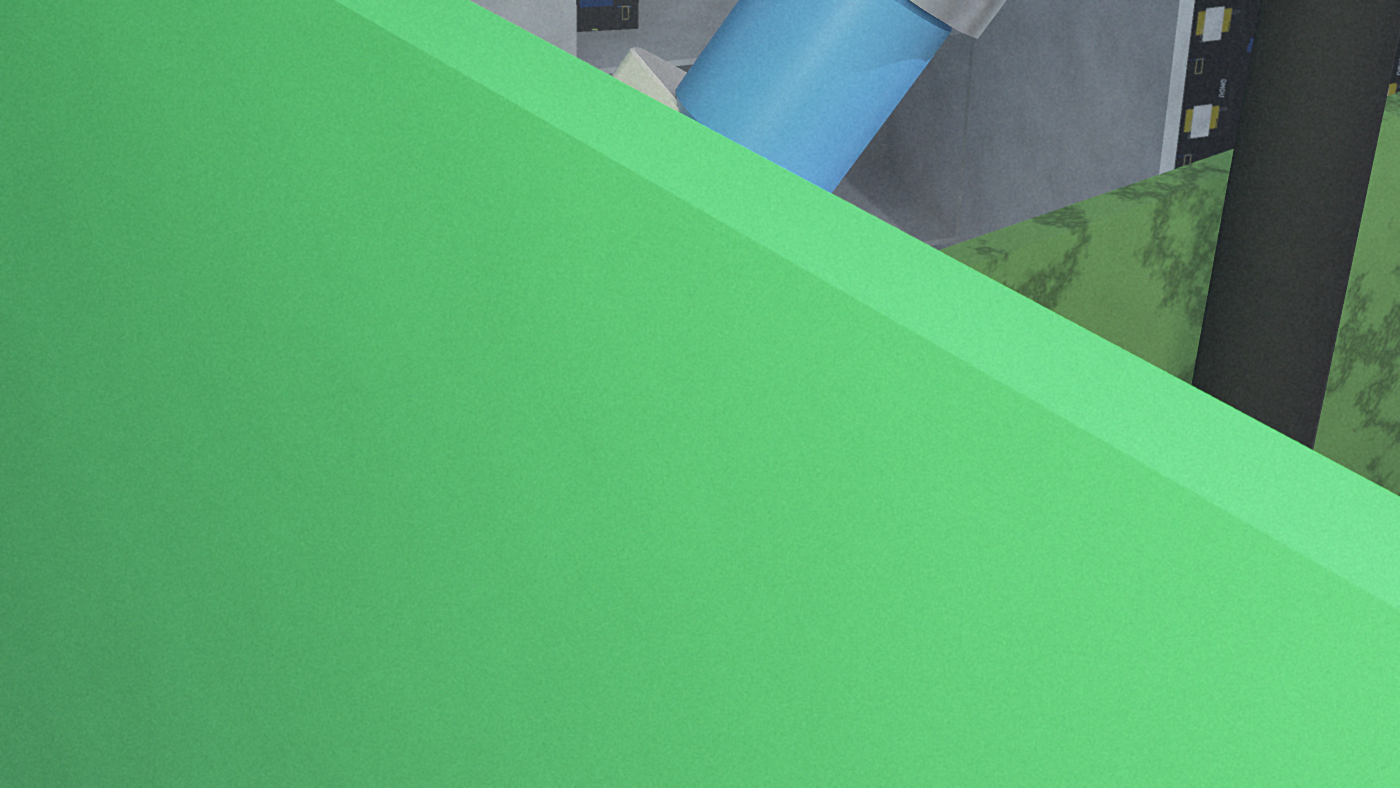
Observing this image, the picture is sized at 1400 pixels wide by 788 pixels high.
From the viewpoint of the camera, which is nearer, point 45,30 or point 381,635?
point 381,635

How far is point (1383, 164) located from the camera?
1.266m

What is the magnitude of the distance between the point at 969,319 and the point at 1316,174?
2.159 ft

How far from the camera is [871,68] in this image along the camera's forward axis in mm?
674

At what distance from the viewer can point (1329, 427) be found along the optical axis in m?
1.336

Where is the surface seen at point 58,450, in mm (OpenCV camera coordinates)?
(-167, 15, 646)

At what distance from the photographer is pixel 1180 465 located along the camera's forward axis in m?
0.313

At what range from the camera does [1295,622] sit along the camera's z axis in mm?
299

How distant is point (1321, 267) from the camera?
98.9cm

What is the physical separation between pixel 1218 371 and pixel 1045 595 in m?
0.706

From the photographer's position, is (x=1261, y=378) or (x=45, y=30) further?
(x=1261, y=378)

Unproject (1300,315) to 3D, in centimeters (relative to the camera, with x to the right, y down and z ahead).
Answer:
(24.1, -3.2, 99.8)

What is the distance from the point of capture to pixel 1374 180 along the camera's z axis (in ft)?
4.157

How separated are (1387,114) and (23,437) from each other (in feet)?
2.655

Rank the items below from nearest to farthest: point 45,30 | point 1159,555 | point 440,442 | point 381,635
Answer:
point 1159,555 → point 440,442 → point 381,635 → point 45,30

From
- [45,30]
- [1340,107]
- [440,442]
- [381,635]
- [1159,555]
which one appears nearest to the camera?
[1159,555]

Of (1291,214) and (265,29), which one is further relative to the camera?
(1291,214)

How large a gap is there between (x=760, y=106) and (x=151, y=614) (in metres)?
0.211

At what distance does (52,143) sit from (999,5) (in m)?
0.257

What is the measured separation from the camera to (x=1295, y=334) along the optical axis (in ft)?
3.287

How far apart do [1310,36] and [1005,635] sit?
650 millimetres

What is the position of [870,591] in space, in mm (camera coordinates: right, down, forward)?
(25, 29, 369)

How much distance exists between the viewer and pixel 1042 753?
34.7 centimetres
